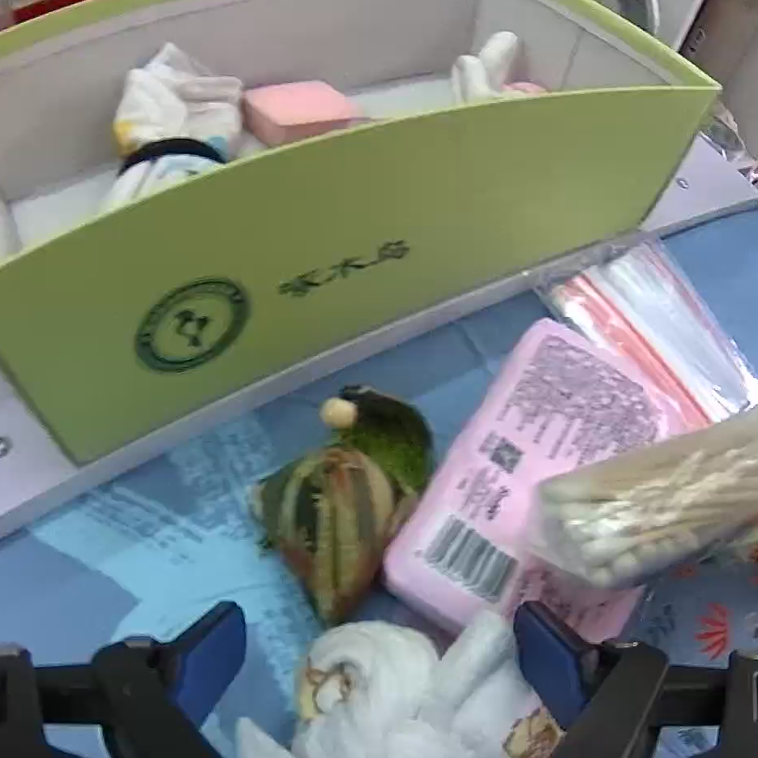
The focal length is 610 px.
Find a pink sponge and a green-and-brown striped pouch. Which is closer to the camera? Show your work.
Pink sponge: pixel (297, 109), depth ≈ 24.3 cm
Green-and-brown striped pouch: pixel (333, 516), depth ≈ 16.4 cm
Comparison: 16.4 < 24.3
Answer: green-and-brown striped pouch
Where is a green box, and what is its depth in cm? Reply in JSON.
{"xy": [338, 253], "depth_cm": 17.0}
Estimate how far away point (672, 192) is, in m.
0.295
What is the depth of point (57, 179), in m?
0.227
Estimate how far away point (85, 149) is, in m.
0.224
